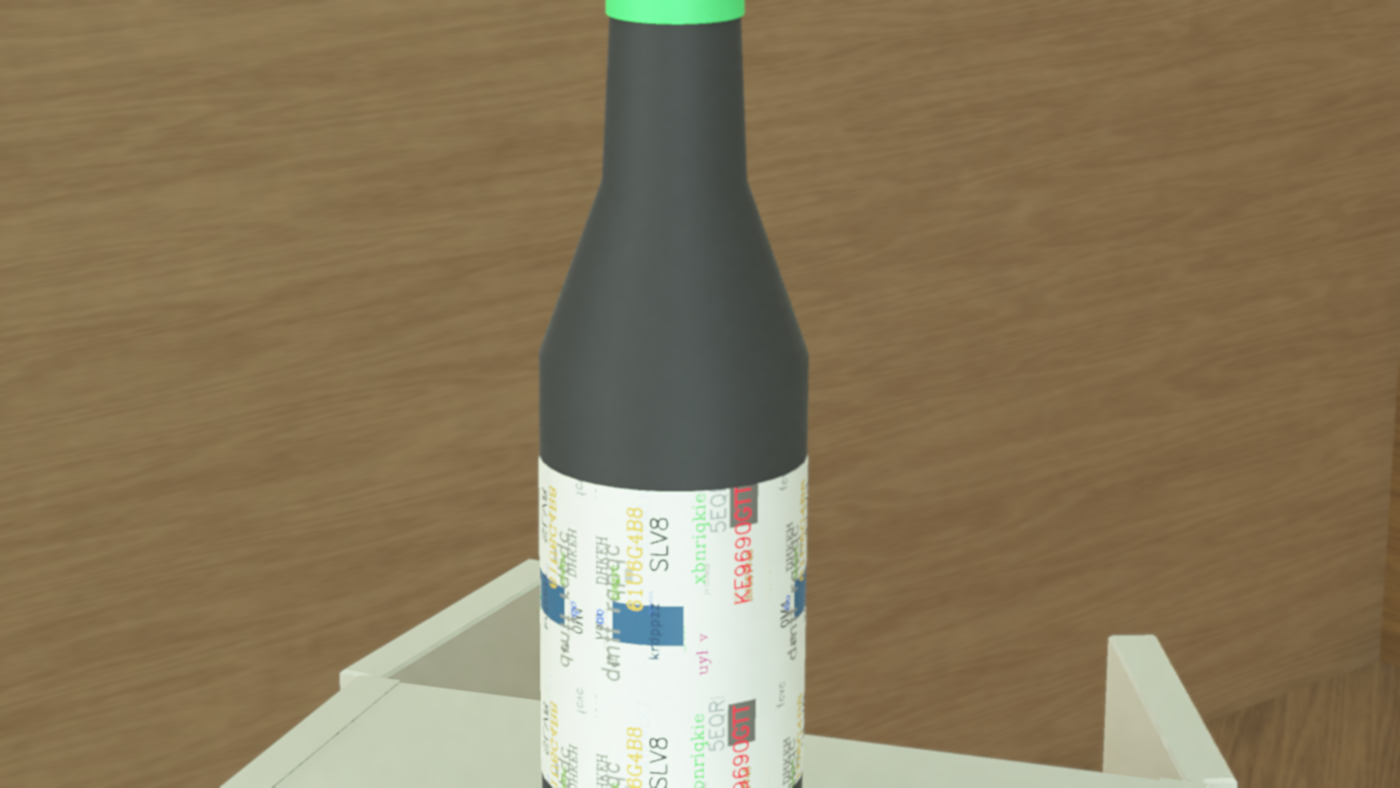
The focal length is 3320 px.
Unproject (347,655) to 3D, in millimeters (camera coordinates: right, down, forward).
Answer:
(-374, 277, 3515)

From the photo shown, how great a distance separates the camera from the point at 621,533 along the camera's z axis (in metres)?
0.72

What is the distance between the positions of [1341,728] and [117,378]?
1.97m

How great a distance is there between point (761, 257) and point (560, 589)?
3.39 inches

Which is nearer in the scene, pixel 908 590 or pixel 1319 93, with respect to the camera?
pixel 908 590

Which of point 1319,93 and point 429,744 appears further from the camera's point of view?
point 1319,93

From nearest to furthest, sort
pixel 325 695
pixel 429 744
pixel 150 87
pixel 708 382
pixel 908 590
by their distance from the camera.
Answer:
pixel 708 382 → pixel 429 744 → pixel 150 87 → pixel 325 695 → pixel 908 590

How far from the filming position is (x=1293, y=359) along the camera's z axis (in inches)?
176.50

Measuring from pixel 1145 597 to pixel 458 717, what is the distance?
3546mm

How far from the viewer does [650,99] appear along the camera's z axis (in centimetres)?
70.6

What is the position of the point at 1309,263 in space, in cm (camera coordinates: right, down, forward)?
(82.0, -17.6, 446.2)

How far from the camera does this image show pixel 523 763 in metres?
0.87

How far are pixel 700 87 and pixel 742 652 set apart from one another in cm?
12.4

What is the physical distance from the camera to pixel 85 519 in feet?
10.71

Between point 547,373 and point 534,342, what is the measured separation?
9.430 feet

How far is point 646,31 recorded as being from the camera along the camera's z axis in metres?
0.70

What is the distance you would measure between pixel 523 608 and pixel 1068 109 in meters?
3.15

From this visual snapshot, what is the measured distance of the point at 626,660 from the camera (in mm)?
725

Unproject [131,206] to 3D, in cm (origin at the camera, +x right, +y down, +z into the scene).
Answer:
(-55.3, -18.2, 322.2)

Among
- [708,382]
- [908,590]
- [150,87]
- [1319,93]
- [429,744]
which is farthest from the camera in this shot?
[1319,93]

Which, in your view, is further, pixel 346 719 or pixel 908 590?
pixel 908 590

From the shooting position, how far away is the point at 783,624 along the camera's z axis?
0.73 meters

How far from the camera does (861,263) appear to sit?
12.796ft
